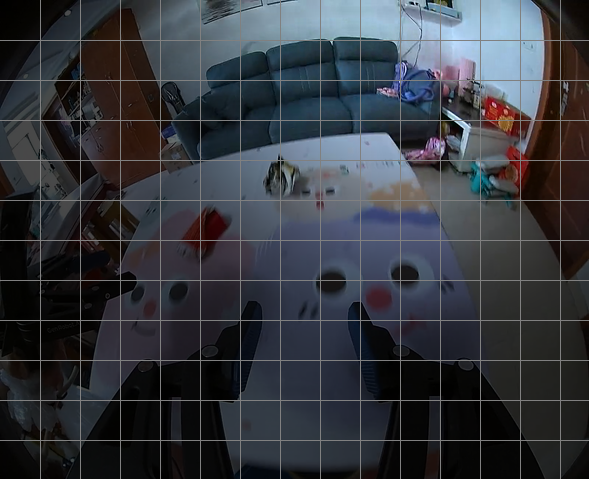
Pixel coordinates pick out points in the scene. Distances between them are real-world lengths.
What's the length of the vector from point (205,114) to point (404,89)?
1.94 m

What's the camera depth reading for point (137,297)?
0.41 m

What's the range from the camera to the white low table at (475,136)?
1.31 m

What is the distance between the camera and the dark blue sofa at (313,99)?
2.02 m

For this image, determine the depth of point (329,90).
2.02 m

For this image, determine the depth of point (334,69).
1.82 m

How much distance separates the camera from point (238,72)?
1.81 m

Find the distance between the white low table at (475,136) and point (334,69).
1.58 m

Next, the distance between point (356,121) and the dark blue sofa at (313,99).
0.69 m

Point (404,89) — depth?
1.61 m

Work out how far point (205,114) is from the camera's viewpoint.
1.72 m

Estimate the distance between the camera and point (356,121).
1.70 m

